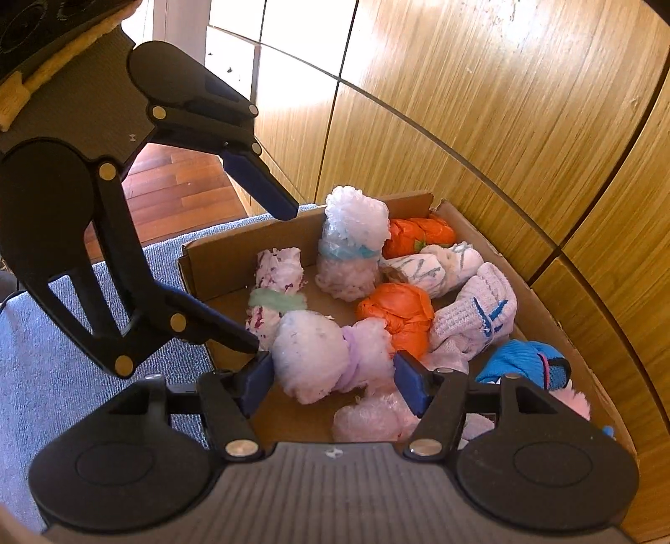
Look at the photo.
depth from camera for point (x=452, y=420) 6.6 cm.
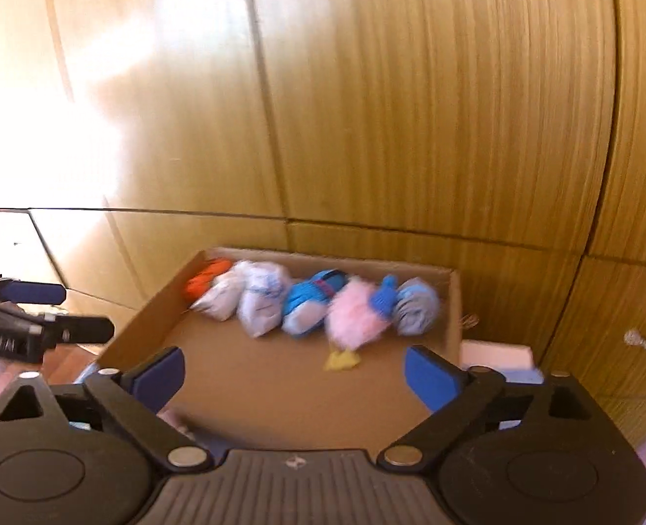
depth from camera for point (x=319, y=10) 25.5 cm.
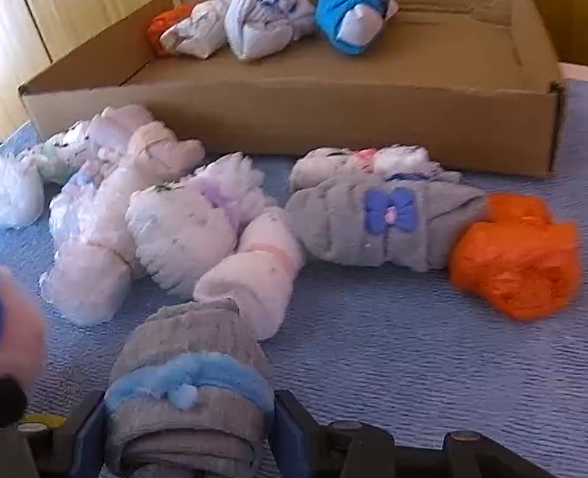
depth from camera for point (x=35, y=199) 25.6 cm.
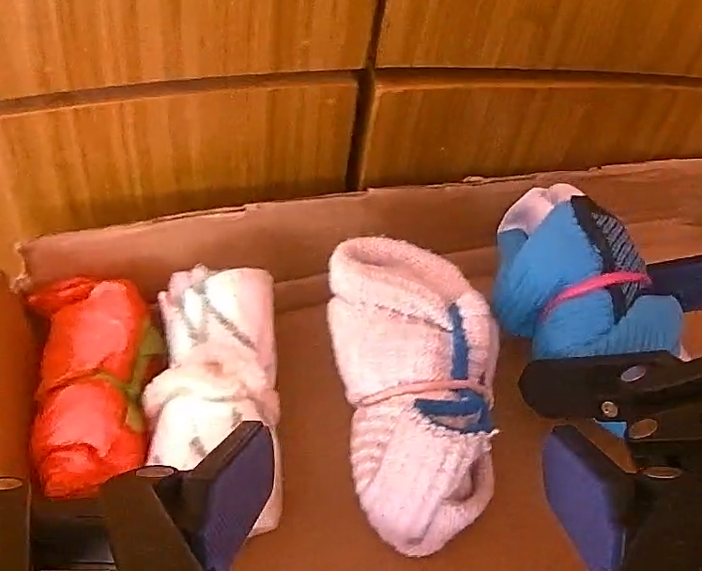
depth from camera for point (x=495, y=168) 24.0 cm.
